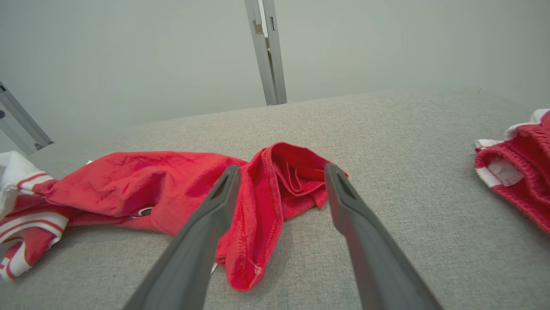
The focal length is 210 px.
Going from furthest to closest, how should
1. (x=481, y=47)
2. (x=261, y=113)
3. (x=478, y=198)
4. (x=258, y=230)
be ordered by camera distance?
(x=481, y=47) → (x=261, y=113) → (x=478, y=198) → (x=258, y=230)

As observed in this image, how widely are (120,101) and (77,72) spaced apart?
161mm

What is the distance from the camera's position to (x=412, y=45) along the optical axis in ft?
2.000

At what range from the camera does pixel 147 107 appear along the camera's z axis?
77.7cm

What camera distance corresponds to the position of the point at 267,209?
17.9cm

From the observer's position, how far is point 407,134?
0.284 meters

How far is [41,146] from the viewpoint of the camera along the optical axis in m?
0.890

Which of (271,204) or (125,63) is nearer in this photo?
(271,204)

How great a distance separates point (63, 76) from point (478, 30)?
133.9 centimetres

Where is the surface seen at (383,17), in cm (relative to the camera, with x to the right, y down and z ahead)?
(30.1, -37.9, 57.3)

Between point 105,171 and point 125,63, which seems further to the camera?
point 125,63

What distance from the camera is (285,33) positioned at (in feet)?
2.034

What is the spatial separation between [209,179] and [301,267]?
11.6 centimetres

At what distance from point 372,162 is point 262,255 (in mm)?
168

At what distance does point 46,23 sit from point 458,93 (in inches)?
44.14

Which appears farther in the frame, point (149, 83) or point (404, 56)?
point (149, 83)

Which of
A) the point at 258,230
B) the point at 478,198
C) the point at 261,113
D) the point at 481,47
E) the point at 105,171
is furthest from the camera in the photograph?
the point at 481,47

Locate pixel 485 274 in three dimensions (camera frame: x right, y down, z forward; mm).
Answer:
(156, 89, 148)

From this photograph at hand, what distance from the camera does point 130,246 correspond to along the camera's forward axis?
212mm

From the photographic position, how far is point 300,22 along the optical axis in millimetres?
599

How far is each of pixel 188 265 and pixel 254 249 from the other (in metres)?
0.115

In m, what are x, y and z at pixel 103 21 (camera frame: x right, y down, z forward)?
(-0.517, -0.401, 0.614)

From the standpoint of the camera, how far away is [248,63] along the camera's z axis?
0.672 meters
